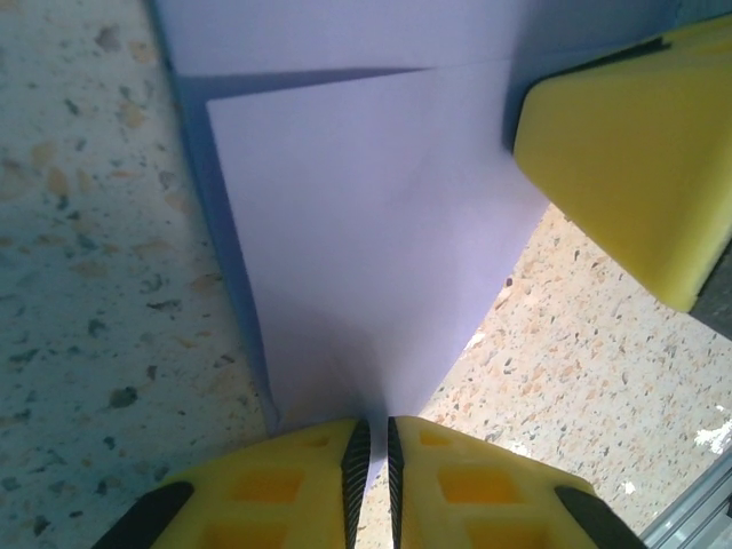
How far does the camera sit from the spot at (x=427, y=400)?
9.9 cm

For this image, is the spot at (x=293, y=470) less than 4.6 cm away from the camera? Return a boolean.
false

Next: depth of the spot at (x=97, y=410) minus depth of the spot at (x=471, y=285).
-2.8 cm

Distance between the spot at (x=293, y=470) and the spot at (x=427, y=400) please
3.9 cm

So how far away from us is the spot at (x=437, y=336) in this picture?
9.3 cm

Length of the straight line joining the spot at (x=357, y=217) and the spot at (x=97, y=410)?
4.9 cm

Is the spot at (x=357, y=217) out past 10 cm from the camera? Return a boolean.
false

